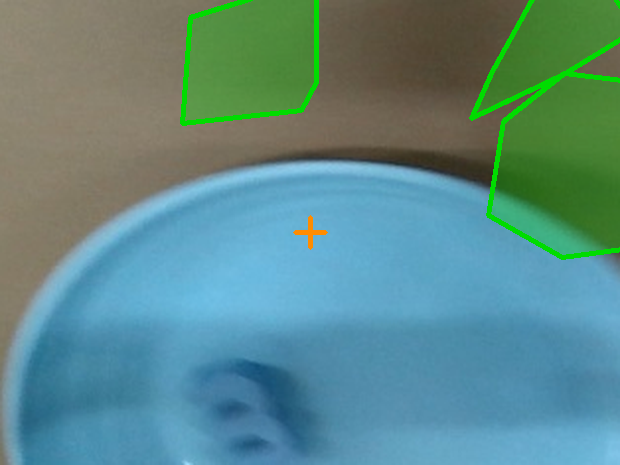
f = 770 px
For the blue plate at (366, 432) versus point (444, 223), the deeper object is the blue plate at (366, 432).
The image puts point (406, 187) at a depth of 0.190m.
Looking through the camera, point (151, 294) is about 0.220m away.
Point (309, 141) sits 0.202m from the camera.
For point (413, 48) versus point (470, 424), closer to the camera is point (413, 48).
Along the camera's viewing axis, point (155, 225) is 0.200m out.
